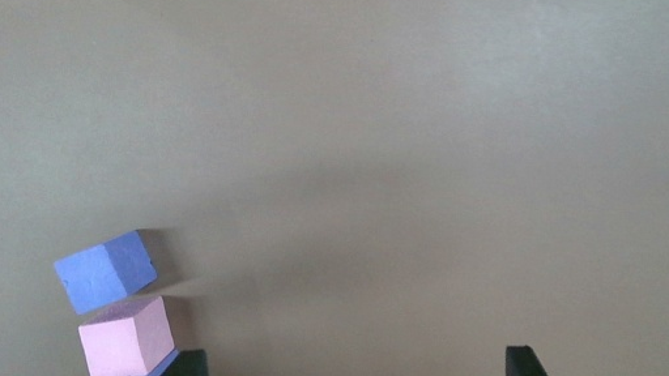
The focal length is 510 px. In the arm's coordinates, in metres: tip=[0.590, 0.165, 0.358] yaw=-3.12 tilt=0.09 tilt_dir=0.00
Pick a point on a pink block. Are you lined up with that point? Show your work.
Pink block: at (126, 338)
Where the gripper would land: (409, 188)
Gap right in the picture ≈ -0.276 m
Gap up in the picture ≈ -0.138 m
Picture right, in the arm's axes = (cos(yaw), sin(yaw)) = (cos(-3.12), sin(-3.12)) = (-1.000, -0.022)
Picture up, in the arm's axes = (-sin(yaw), cos(yaw)) = (0.022, -1.000)
Move = gap right × picture right + gap up × picture up = -0.276 × (-1.000, -0.022) + (-0.138) × (0.022, -1.000) = (0.273, 0.144) m
New position = tip + move = (0.590, 0.165) + (0.273, 0.144) = (0.863, 0.309) m
Length of the move = √(0.273² + 0.144²) = 0.309 m
Lined up (within 0.02 m)? 0.309 ≥ 0.02, so no
